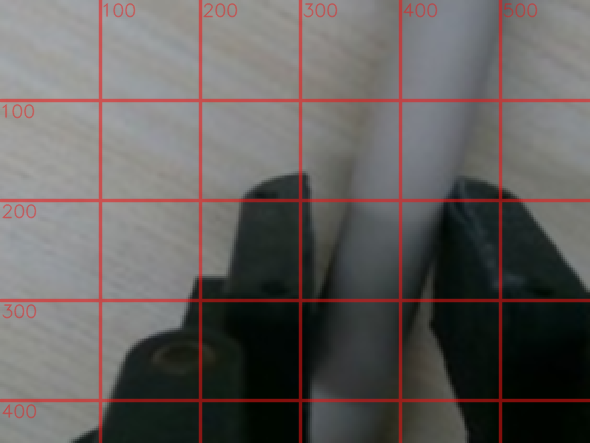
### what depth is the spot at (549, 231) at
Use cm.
Depth: 11.3 cm.

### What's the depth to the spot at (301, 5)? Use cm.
About 10.9 cm.

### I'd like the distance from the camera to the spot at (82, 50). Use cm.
Looks like 11.2 cm.

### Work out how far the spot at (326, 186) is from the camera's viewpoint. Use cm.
11.3 cm.

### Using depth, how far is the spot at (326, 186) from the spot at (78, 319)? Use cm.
approx 4.3 cm

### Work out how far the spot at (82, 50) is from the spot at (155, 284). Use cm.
About 3.7 cm apart.

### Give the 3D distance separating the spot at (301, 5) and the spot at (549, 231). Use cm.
roughly 5.0 cm

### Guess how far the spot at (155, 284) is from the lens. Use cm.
11.7 cm.

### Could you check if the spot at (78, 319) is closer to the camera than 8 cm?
No.

